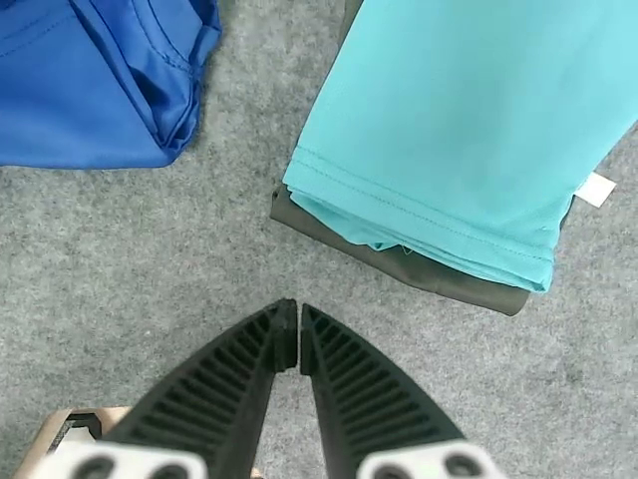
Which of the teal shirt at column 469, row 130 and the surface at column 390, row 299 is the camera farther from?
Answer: The surface at column 390, row 299.
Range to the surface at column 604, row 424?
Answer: Approx. 0.325 m.
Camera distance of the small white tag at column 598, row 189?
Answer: Approx. 0.221 m.
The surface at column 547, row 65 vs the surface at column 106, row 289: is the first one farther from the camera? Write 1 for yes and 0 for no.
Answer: 0
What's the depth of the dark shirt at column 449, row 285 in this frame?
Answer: Approx. 0.254 m.
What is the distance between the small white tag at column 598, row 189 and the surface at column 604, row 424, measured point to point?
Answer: Approx. 0.201 m.
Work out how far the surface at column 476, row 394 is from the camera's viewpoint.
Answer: Approx. 0.304 m.
